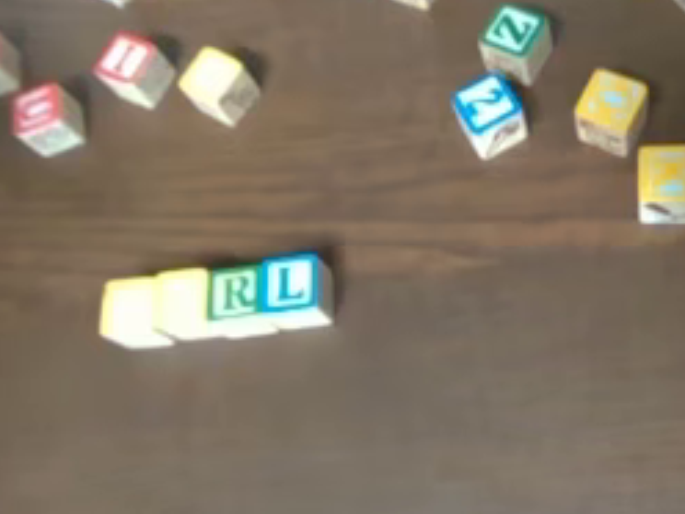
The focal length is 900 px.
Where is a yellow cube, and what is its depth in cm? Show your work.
Location: (669, 167)
Edge pixels: (671, 145), (671, 222)
Size in the image = 222 − 145 = 77 px
Physical size ≈ 3.9 cm
Distance = focal length × physical size ÷ size in the image = 900 × 3.9 ÷ 77 = 45.6 cm
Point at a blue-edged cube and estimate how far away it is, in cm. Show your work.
Location: (484, 103)
Edge pixels: (473, 84), (508, 147)
Size in the image = √((508 − 473)² + (147 − 84)²) = 72 px
Physical size ≈ 4.0 cm
Distance = focal length × physical size ÷ size in the image = 900 × 4.0 ÷ 72 = 50.0 cm
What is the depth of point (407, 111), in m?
0.526
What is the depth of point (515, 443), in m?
0.438
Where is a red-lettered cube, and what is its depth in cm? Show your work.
Location: (136, 70)
Edge pixels: (106, 50), (165, 89)
Size in the image = √((165 − 106)² + (89 − 50)²) = 71 px
Physical size ≈ 4.2 cm
Distance = focal length × physical size ÷ size in the image = 900 × 4.2 ÷ 71 = 53.2 cm
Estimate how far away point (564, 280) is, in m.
0.466
